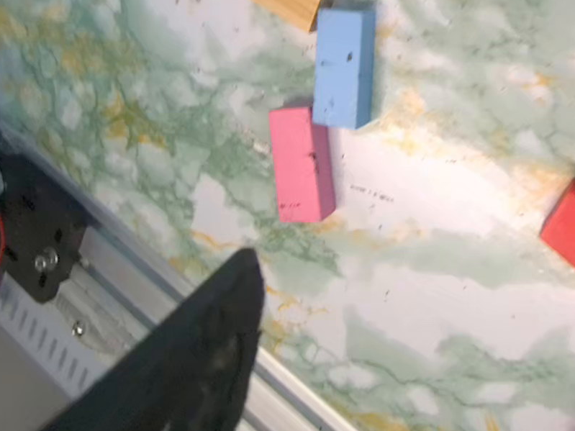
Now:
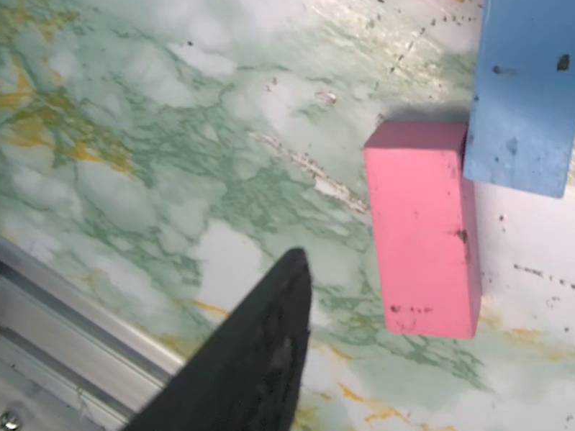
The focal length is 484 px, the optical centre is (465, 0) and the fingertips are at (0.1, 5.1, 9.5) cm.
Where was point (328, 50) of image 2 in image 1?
[261, 68]
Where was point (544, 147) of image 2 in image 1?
[345, 100]
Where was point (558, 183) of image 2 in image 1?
[353, 120]
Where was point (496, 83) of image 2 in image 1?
[323, 70]
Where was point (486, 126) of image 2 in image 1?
[320, 93]
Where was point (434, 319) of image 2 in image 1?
[301, 210]
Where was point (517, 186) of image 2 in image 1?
[336, 125]
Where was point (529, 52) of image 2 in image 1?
[336, 54]
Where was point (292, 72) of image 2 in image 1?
[244, 81]
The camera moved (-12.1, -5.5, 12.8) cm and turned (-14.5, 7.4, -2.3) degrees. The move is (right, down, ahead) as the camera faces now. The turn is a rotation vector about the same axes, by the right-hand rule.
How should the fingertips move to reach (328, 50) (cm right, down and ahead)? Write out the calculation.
In image 1: (261, 68)
Lens distortion: small
Without the rotation = (261, 68) rotated by (14.5, -7.4, 2.3) degrees = (183, -65)
Parallax in x = 183 - 328 = -145 px
Pixels from centre = 183 - 465 = -282 px
Depth = (focal length × move right - pixels from centre × move ahead) / parallax = (484 × (-12.1) - (-282) × 12.8) / (-145) = (-5856.4 - (-3609.6)) / (-145) = -2246.8 / (-145) = 15.5 cm
Right of the camera = (x - centre x) × depth / focal length = (328 - 465) × 15.5 / 484 = -4.4 cm
Down from the camera = (y - centre y) × depth / focal length = (50 - 0) × 15.5 / 484 = 1.6 cm
From the fingertips = (right, down, depth) - fingertips = (-4.4, 1.6, 15.5) - (0.1, 5.1, 9.5) = (-4.5, -3.5, 6.0) cm
Would the fingertips close on that exact spot? no
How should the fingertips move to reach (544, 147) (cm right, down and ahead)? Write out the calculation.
In image 1: (345, 100)
Lens distortion: small
Without the rotation = (345, 100) rotated by (14.5, -7.4, 2.3) degrees = (277, -29)
Parallax in x = 277 - 544 = -267 px
Pixels from centre = 277 - 465 = -188 px
Depth = (focal length × move right - pixels from centre × move ahead) / parallax = (484 × (-12.1) - (-188) × 12.8) / (-267) = (-5856.4 - (-2406.4)) / (-267) = -3450 / (-267) = 12.9 cm
Right of the camera ≈ 2.1 cm
Down from the camera ≈ 3.7 cm
From the fingertips = (right, down, depth) - fingertips = (2.1, 3.7, 12.9) - (0.1, 5.1, 9.5) = (2.0, -1.4, 3.4) cm
Would the fingertips close on that exact spot? no
